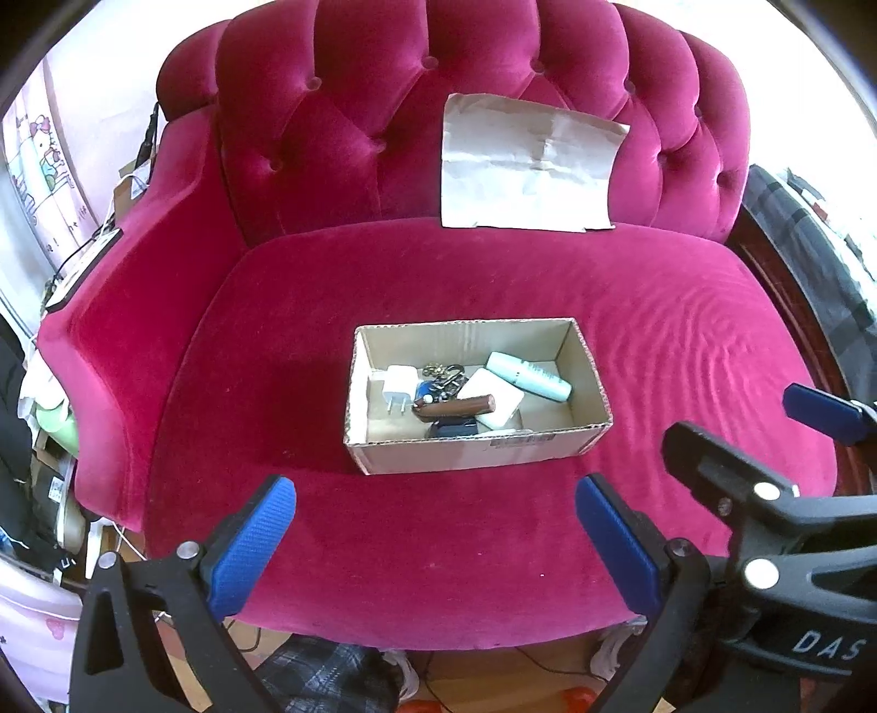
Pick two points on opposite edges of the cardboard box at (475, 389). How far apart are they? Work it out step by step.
True size ~ 13.9 cm
Endpoints: (472, 320), (480, 467)
Size in pixels = sqrt((480 - 472)**2 + (467 - 320)**2) = 147 px
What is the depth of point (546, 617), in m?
0.221
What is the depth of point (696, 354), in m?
0.355
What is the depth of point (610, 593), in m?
0.222
